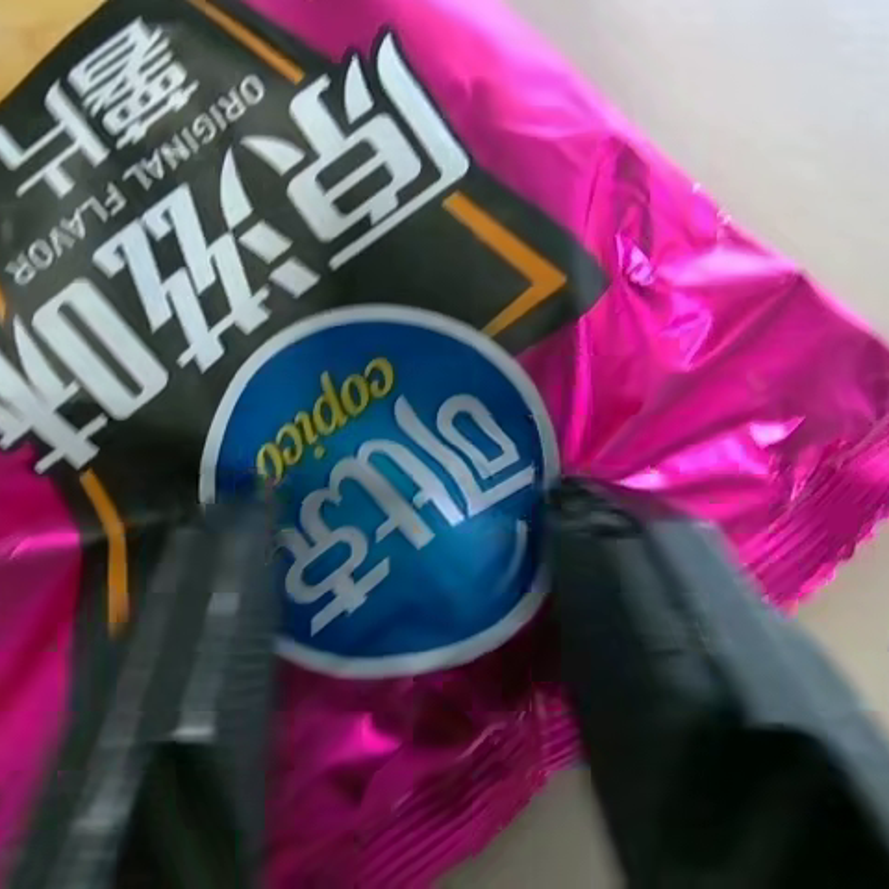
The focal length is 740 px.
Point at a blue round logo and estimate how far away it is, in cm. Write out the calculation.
Location: (404, 439)
Endpoints: (306, 321), (477, 656)
Apparent span = √((477 - 306)² + (656 - 321)²) = 376 px
Real span ≈ 4.7 cm
Depth = focal length × real span / apparent span = 740 × 4.7 / 376 = 9.2 cm
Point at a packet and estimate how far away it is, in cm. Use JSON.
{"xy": [343, 254], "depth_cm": 9.8}
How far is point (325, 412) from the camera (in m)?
0.094
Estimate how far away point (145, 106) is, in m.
0.104
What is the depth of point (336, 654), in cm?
9.0
